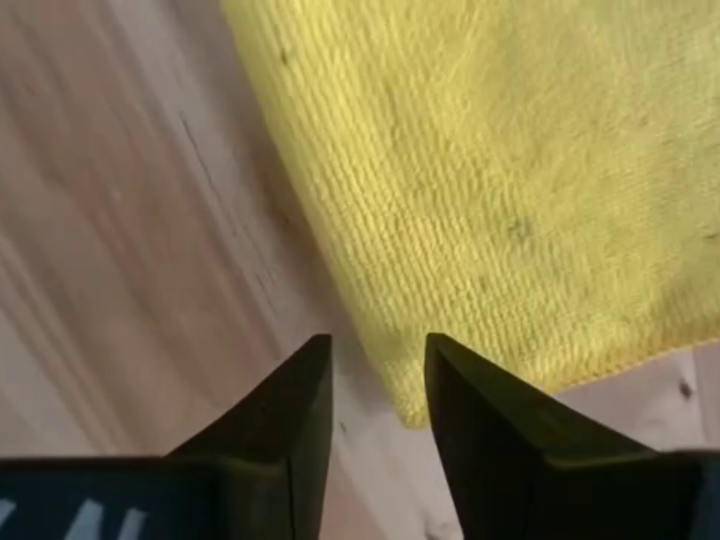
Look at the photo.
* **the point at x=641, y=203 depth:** 0.121 metres
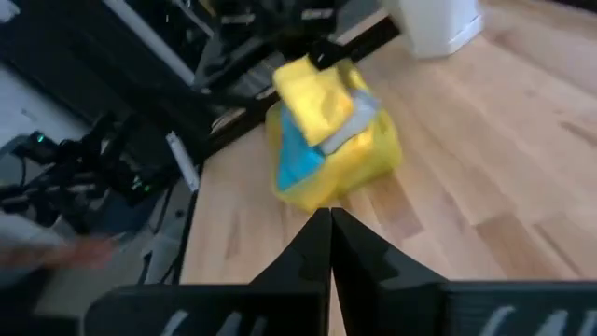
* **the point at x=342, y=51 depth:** 0.704 metres
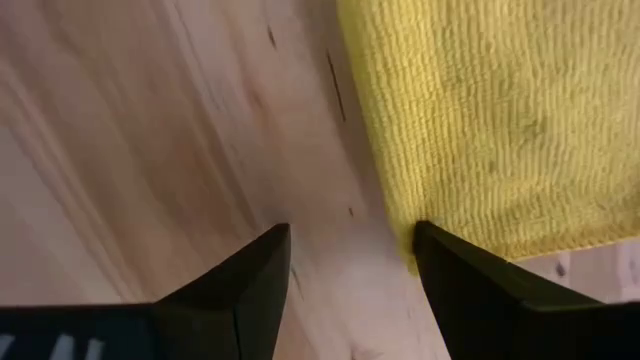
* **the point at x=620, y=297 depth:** 0.127 metres
